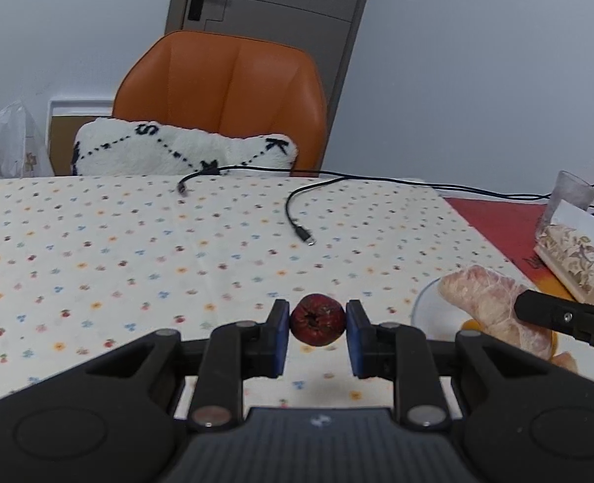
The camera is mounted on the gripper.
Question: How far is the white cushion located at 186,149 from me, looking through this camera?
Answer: about 70.1 centimeters

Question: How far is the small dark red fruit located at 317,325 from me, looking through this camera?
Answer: about 13.6 centimeters

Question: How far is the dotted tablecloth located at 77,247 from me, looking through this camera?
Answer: about 29.1 centimeters

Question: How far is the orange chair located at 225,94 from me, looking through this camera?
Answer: about 78.9 centimeters

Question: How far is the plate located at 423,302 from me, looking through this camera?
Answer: about 27.2 centimeters

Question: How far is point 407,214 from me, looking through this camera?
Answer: about 48.6 centimeters

